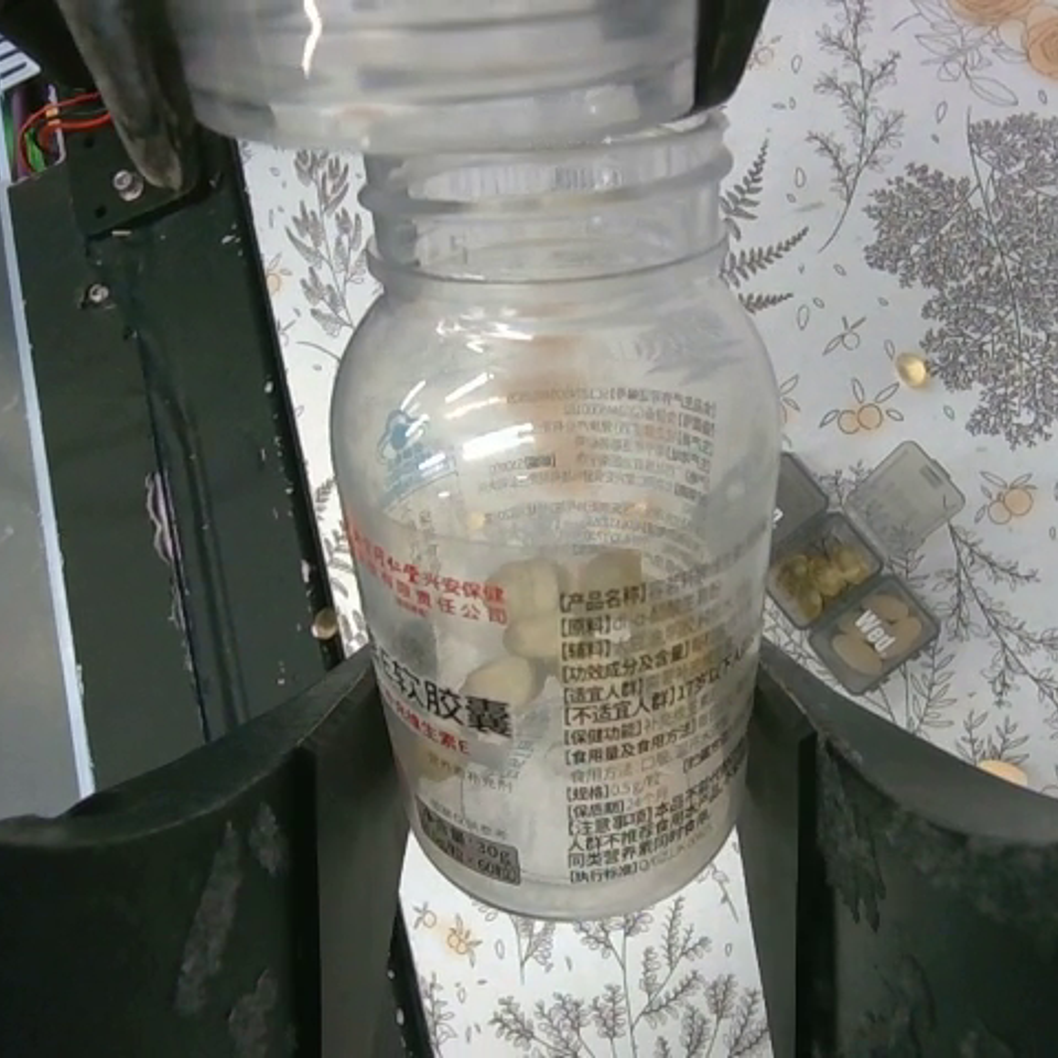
**Question:** How wide do my fingers need to spread to hold the pill bottle at (x=556, y=424)? Use mm.
**Answer:** 47mm

